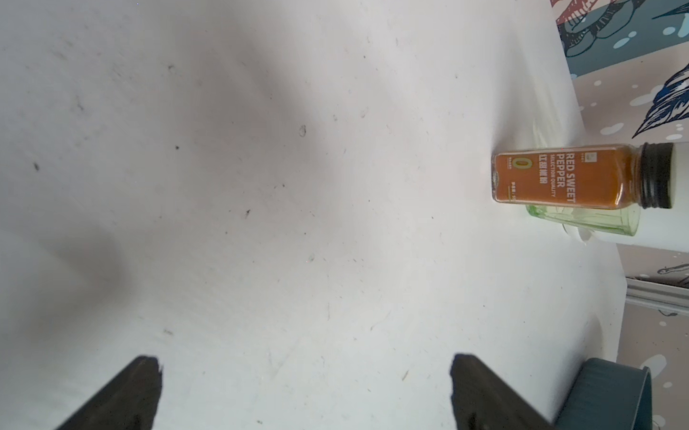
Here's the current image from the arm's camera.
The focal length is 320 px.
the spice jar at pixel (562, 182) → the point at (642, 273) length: 730 mm.
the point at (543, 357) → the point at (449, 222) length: 275 mm.
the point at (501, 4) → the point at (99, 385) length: 386 mm.
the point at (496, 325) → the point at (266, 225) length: 270 mm.
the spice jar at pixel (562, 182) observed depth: 267 mm.
